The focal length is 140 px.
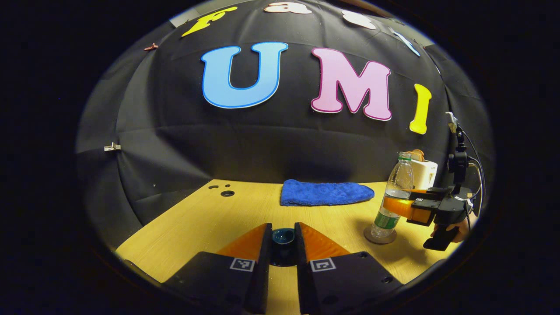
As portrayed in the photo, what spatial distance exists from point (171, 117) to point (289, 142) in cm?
53.4

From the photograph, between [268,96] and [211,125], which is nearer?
[268,96]

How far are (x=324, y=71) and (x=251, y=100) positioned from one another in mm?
294

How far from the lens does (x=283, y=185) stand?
0.557 meters

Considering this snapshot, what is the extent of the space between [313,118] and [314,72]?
19.8 centimetres

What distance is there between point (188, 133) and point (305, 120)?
0.478 m

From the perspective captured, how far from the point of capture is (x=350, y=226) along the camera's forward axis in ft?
0.985

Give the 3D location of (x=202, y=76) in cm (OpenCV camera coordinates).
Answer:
(-30.0, -36.1, 38.3)

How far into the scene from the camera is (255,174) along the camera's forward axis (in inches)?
23.34

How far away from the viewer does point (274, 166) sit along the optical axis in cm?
56.4

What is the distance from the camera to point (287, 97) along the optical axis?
17.31 inches

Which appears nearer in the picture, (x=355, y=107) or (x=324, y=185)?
(x=355, y=107)

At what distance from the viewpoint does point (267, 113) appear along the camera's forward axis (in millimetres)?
465

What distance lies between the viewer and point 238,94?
1.384ft

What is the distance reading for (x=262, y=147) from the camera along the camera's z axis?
52.4cm

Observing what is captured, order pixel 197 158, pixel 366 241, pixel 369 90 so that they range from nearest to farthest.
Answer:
1. pixel 366 241
2. pixel 369 90
3. pixel 197 158

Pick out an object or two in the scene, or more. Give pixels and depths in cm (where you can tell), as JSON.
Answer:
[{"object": "folded blue terry towel", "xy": [323, 192], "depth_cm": 49.8}, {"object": "cream-white toaster", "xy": [425, 173]}, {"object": "black cloth wall", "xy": [262, 144], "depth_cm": 51.8}, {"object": "clear plastic water bottle", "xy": [400, 177]}, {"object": "round grey-brown coaster", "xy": [370, 237], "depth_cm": 22.8}, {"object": "light wooden table", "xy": [210, 218], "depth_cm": 33.1}]

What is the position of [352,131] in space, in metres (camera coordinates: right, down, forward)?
(0.279, -0.121, 0.474)
